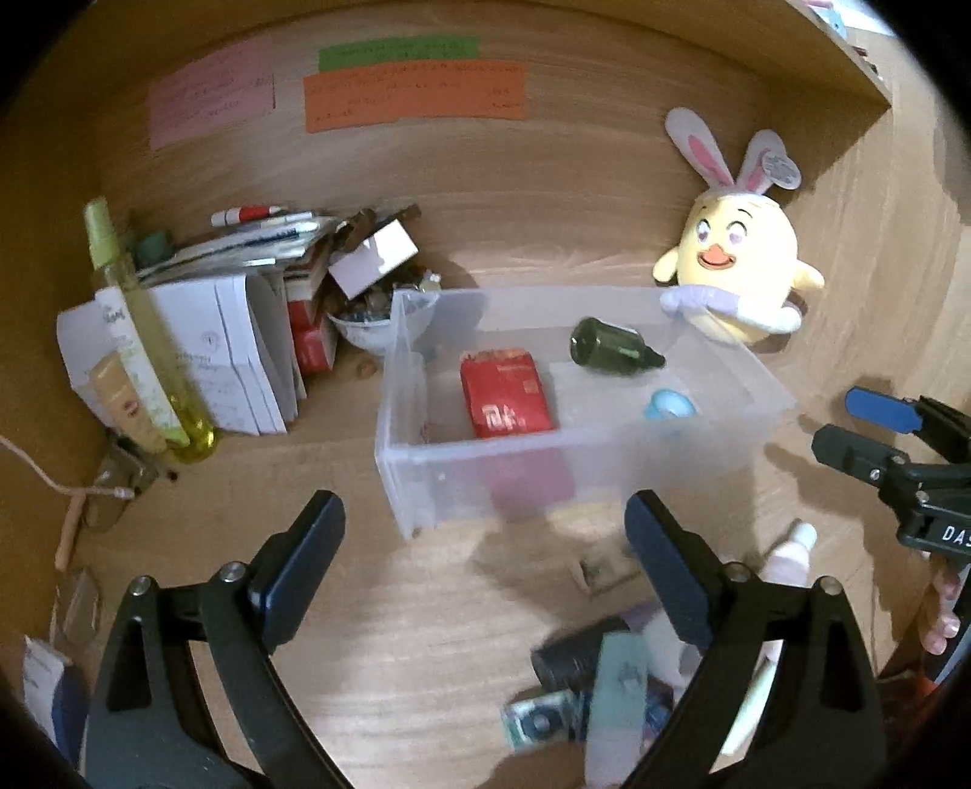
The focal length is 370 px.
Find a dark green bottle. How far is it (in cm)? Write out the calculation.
Location: (598, 346)
Edge pixels: (612, 372), (623, 327)
Size in pixels = sqrt((623 - 612)^2 + (372 - 327)^2) = 46 px
Real size: about 3.8 cm
Distance = focal length * real size / size in pixels = 370 * 3.8 / 46 = 30.6 cm
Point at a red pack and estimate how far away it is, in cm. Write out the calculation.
Location: (500, 382)
Edge pixels: (466, 401), (541, 385)
Size in pixels = sqrt((541 - 466)^2 + (401 - 385)^2) = 77 px
Real size: about 5.6 cm
Distance = focal length * real size / size in pixels = 370 * 5.6 / 77 = 26.9 cm
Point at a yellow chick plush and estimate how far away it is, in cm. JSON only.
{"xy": [736, 267], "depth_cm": 29.7}
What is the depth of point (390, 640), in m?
0.16
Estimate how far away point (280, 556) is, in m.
0.07
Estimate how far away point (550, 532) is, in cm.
20.8
